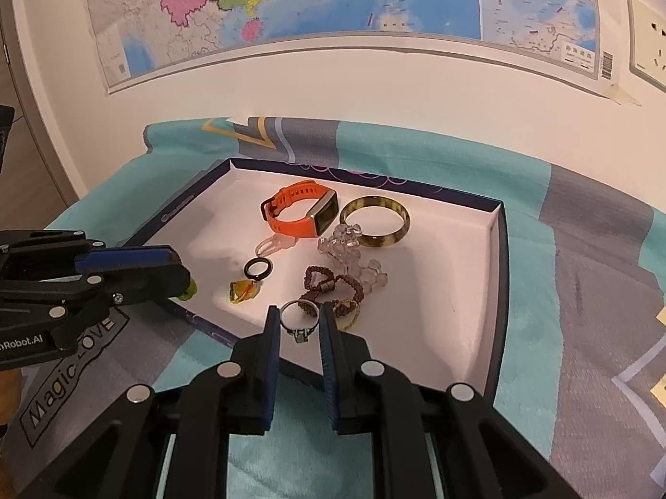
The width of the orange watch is 64 mm.
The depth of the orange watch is 244 mm.
